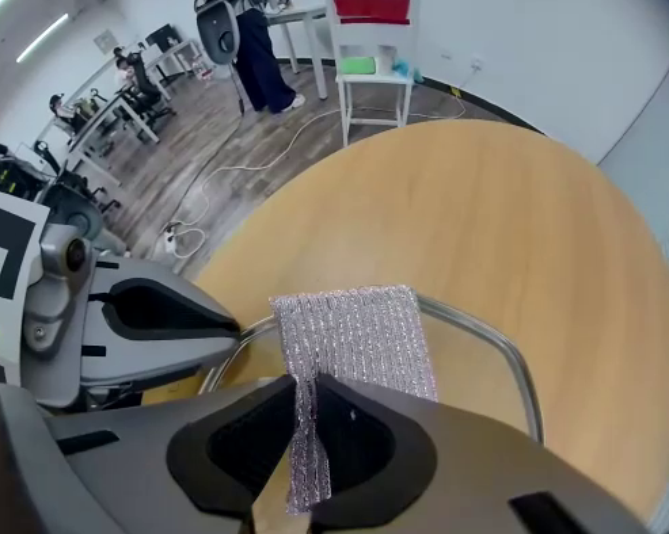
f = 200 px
- the spot at pixel <277, 130> minus the spot at pixel <414, 332> depth: 1.25 m
- viewer distance to the spot at pixel <268, 224>: 0.19 m
- the spot at pixel <163, 325> z-depth: 0.12 m
- nearest to cam (the spot at pixel <429, 172>|the spot at pixel <281, 179>): the spot at pixel <429, 172>
